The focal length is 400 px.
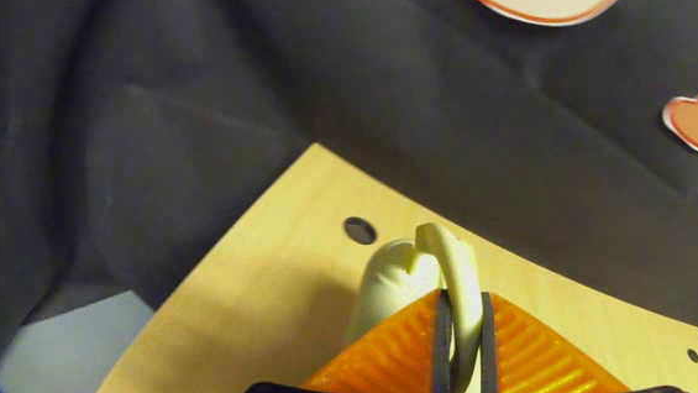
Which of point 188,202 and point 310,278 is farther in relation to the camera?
point 188,202

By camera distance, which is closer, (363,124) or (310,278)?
(310,278)

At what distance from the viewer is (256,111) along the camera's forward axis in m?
0.758

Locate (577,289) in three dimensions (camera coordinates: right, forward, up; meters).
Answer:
(0.488, 0.763, -0.262)

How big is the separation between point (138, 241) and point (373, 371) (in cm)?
96.4

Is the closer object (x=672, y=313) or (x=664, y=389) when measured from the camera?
(x=664, y=389)

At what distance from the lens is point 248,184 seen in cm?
84.5

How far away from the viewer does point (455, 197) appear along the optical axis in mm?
721

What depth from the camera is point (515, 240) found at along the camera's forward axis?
73.6 centimetres

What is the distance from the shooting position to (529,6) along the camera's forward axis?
1.412 ft

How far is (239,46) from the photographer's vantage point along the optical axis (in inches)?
25.79

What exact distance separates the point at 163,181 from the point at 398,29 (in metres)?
0.604

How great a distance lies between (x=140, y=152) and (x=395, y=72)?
0.568 m

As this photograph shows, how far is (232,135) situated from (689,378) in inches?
47.74

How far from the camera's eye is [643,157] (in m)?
0.508

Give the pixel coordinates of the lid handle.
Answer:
(434, 266)

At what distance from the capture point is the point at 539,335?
10.7 cm

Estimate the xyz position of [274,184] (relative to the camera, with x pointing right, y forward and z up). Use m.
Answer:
(-0.130, 0.684, 0.019)
